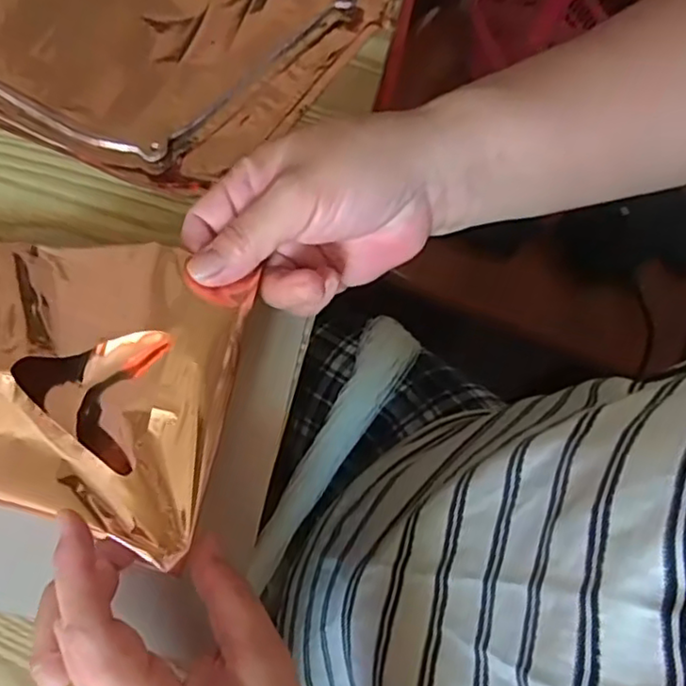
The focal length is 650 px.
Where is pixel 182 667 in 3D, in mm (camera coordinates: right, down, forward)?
(-74, 149, 279)

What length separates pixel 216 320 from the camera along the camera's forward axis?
0.903 feet

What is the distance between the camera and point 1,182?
342 mm

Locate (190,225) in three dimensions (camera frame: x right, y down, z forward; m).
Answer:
(-0.072, -0.053, 0.295)

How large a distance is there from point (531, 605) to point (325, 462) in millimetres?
276

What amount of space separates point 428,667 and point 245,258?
20.8 centimetres

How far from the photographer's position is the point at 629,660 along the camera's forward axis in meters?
0.226

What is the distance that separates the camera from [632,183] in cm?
34.4

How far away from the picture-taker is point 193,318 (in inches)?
10.71

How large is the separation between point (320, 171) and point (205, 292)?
0.224 feet

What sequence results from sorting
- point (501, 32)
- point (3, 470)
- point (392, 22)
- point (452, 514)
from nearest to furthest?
1. point (3, 470)
2. point (452, 514)
3. point (392, 22)
4. point (501, 32)

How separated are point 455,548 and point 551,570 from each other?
0.070m

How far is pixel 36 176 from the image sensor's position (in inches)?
13.69

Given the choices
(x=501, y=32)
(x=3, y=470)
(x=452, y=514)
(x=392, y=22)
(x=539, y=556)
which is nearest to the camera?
(x=3, y=470)

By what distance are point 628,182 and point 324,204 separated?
0.153 metres

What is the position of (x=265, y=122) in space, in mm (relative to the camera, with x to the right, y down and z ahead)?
(-49, -124, 383)

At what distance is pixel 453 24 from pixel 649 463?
2.649ft

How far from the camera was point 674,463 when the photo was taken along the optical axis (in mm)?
250

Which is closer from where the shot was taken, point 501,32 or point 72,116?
point 72,116

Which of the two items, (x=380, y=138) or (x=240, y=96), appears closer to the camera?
(x=380, y=138)

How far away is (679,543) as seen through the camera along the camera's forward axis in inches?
9.07

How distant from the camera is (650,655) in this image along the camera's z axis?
221 mm
